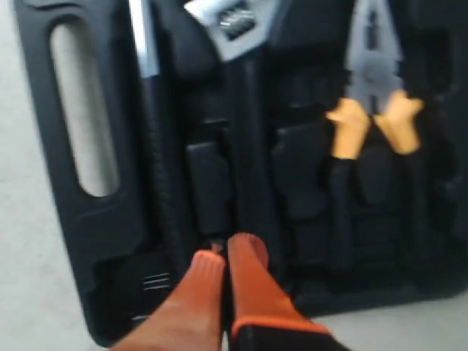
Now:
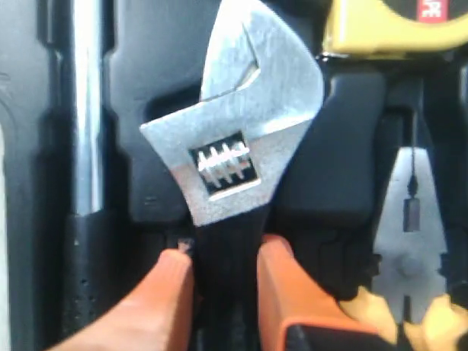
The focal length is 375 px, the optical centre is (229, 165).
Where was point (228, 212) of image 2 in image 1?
[240, 51]
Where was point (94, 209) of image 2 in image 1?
[154, 73]
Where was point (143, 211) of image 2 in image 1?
[185, 69]
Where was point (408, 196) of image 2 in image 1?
[368, 24]
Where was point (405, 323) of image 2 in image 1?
[374, 115]
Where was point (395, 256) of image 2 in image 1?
[362, 69]
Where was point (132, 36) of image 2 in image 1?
out of view
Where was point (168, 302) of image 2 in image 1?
on the gripper
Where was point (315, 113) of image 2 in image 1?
out of view
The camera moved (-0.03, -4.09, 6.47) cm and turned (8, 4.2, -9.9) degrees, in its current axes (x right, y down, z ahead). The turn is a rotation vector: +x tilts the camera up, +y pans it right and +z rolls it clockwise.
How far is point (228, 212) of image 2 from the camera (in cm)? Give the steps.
In image 1: (240, 51)
Lens distortion: small
Without the rotation = (240, 51) rotated by (-8, -4.2, 9.9) degrees = (227, 107)
Parallax in y = 107 − 212 = -105 px
Pixels from centre = 107 − 165 = -58 px
Depth = (focal length × move down − pixels from centre × move ahead) / parallax = (375 × (-4.09) − (-58) × 6.47) / (-105) = (-1533.75 − (-375.26)) / (-105) = -1158.49 / (-105) = 11.0 cm
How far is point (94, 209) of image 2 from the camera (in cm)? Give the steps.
In image 1: (154, 73)
Lens distortion: small
Without the rotation = (154, 73) rotated by (-8, -4.2, 9.9) degrees = (140, 112)
Parallax in y = 112 − 209 = -97 px
Pixels from centre = 112 − 165 = -53 px
Depth = (focal length × move down − pixels from centre × move ahead) / parallax = (375 × (-4.09) − (-53) × 6.47) / (-97) = (-1533.75 − (-342.91)) / (-97) = -1190.84 / (-97) = 12.3 cm
